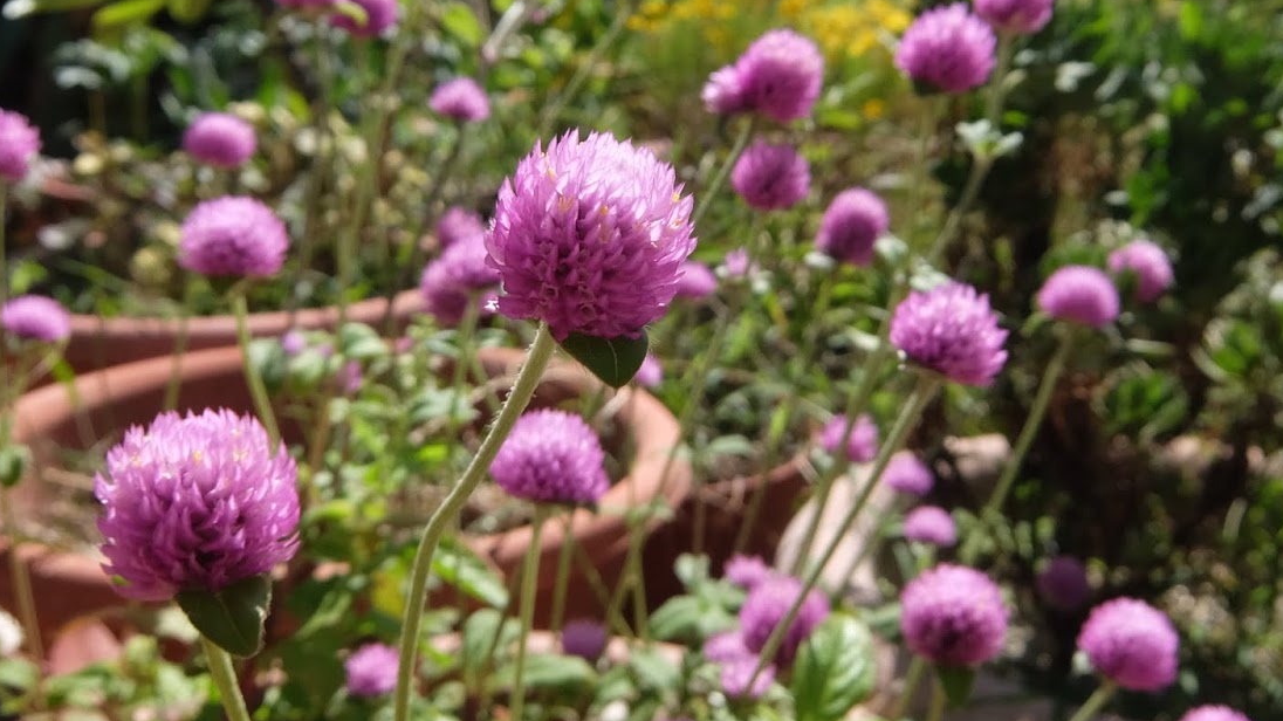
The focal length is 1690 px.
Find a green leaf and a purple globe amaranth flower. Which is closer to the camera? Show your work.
Green leaf: at (834, 673), depth: about 34.4 cm
Purple globe amaranth flower: at (590, 237), depth: about 20.6 cm
Compare the depths: 20.6 < 34.4
Closer to the camera: purple globe amaranth flower
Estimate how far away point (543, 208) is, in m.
0.207
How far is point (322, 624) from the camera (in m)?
0.348
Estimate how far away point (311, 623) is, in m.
0.349
